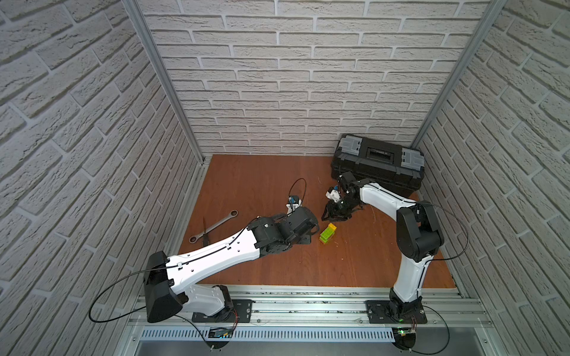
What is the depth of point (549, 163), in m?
0.557
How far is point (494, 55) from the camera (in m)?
0.724
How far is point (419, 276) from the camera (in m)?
0.585
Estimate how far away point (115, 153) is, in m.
0.656
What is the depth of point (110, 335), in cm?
66.3
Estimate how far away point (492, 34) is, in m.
0.734
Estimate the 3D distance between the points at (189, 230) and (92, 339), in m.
0.428
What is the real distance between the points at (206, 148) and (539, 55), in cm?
132.6
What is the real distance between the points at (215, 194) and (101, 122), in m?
0.553
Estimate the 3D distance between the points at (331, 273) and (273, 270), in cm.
22.8
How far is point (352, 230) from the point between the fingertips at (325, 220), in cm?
14.1
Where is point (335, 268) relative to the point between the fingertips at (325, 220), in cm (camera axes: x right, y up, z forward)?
2.9, -17.9, -6.7
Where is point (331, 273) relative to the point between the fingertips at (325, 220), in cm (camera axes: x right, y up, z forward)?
1.1, -19.5, -8.0
